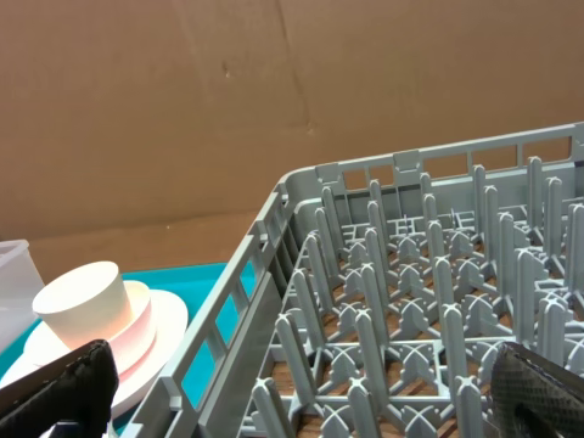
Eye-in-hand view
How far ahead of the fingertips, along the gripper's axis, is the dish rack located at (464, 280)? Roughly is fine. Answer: 0.24 meters.
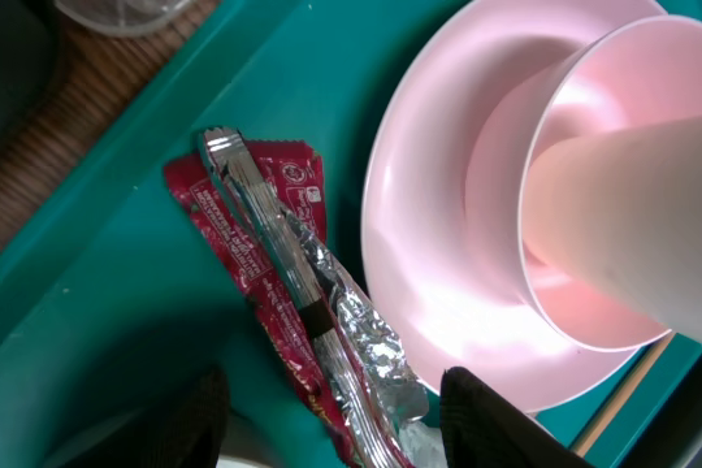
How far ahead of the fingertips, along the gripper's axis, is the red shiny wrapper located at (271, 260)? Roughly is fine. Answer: 0.05 meters.
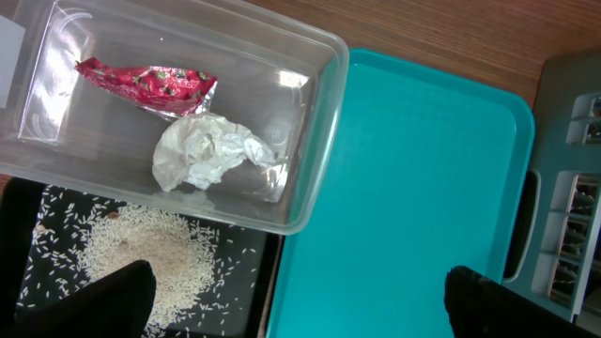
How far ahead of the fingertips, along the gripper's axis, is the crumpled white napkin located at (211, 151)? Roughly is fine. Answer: 0.23 meters.
